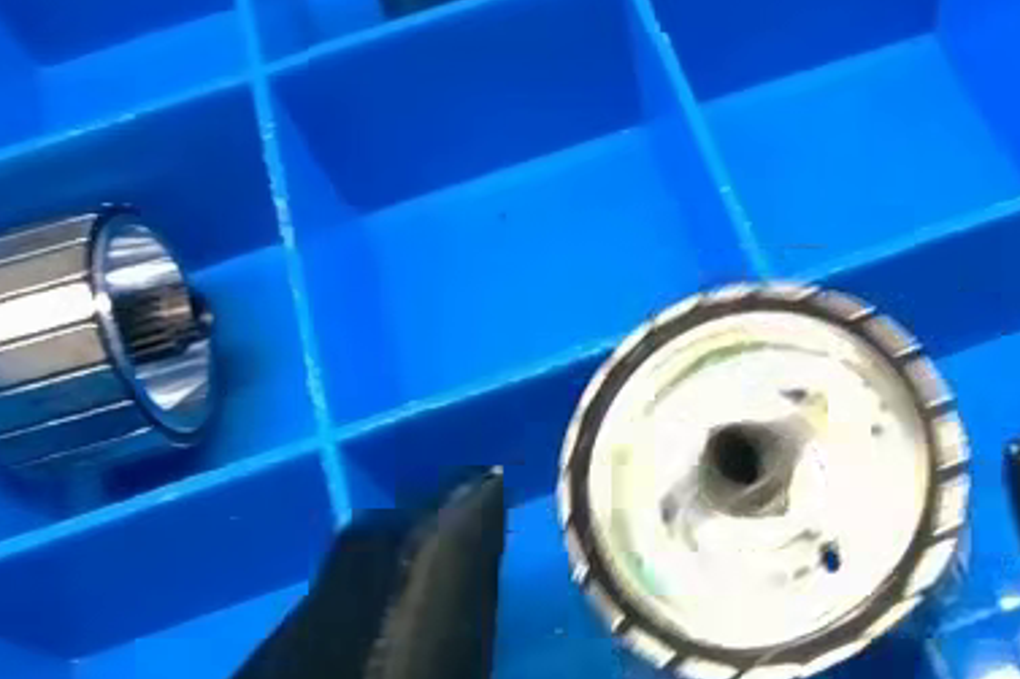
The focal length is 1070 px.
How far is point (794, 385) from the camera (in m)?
0.108
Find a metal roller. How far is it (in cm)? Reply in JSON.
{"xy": [767, 450], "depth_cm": 10.6}
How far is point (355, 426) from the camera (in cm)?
11.6
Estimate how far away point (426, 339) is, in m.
0.158
